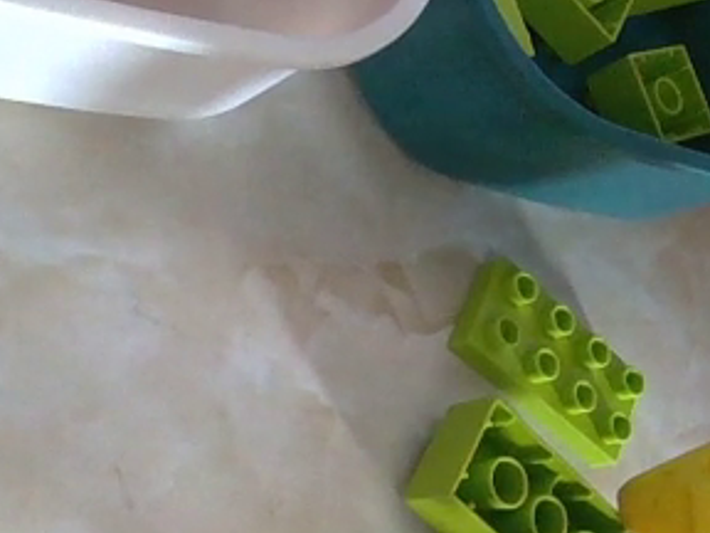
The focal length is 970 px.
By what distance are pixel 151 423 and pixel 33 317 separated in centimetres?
3.7

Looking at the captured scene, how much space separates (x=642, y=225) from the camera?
0.345m

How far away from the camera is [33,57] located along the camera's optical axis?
0.187 meters

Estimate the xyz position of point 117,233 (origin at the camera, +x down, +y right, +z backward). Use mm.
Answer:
(-8, -57, -229)

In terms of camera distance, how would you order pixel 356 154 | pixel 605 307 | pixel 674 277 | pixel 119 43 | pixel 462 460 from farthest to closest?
pixel 674 277
pixel 605 307
pixel 356 154
pixel 462 460
pixel 119 43

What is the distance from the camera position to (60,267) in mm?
218

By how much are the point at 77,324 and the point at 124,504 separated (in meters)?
0.042

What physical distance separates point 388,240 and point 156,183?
0.071 m

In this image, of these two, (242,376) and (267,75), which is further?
(242,376)

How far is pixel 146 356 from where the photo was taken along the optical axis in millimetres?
225

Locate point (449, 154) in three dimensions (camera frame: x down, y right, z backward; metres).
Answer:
(-0.031, 0.026, -0.272)

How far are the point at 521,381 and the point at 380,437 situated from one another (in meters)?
0.047

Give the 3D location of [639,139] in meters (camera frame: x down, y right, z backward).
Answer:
(-0.031, 0.069, -0.244)

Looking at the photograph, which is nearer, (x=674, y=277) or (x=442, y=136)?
(x=442, y=136)

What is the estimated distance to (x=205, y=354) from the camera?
9.23 inches

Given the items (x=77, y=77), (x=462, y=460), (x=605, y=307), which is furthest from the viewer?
(x=605, y=307)

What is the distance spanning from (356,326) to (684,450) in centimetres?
13.1

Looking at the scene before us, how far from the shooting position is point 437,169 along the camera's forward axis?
0.927ft

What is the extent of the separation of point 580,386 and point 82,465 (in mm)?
148

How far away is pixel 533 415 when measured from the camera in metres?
0.291

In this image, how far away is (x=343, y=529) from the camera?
0.245 m

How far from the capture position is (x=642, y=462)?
314mm

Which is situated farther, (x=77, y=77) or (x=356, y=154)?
(x=356, y=154)
